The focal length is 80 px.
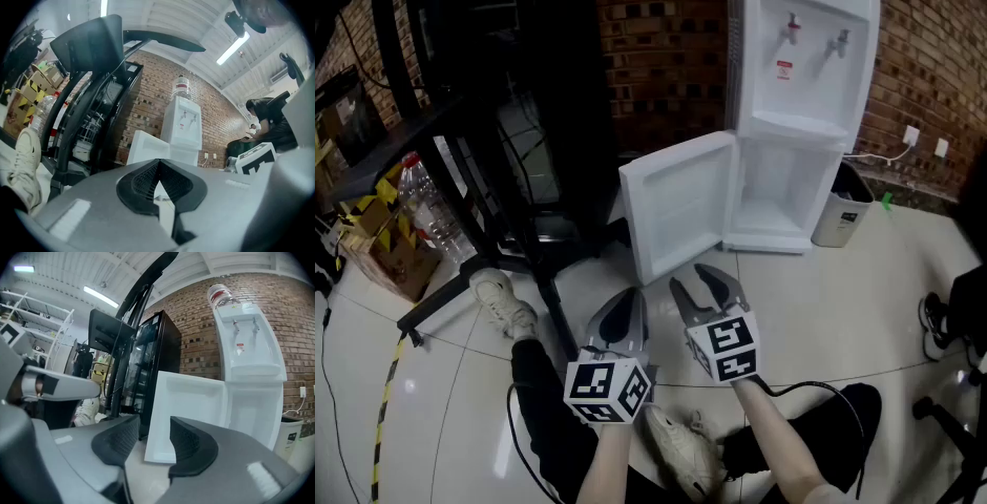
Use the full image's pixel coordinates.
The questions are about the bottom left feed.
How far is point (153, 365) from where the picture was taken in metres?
0.50

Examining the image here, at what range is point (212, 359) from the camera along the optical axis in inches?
25.11

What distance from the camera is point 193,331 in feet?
2.66

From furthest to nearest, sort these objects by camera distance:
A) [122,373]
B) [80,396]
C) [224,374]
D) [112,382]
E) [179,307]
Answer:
1. [179,307]
2. [112,382]
3. [122,373]
4. [224,374]
5. [80,396]

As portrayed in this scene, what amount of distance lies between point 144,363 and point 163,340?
23.8cm

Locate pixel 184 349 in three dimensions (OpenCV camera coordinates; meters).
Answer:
(0.305, -0.319, 0.835)

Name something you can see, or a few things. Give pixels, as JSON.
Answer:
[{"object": "open door", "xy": [189, 409]}, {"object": "dispenser", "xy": [247, 350]}]

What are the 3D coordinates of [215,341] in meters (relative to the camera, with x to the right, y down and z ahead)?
(0.558, -0.354, 0.641)

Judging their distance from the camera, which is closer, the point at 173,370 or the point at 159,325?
the point at 159,325

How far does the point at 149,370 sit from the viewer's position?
0.50 meters

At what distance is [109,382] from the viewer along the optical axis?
22.07 inches

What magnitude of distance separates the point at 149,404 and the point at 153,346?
15.31 inches

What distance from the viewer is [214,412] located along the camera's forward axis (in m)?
0.25

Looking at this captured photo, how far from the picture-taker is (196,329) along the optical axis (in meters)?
0.78

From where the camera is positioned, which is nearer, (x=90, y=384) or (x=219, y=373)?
(x=90, y=384)

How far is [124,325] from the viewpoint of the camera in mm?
326

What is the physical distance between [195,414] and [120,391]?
37.7 centimetres

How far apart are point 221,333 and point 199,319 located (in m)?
0.71
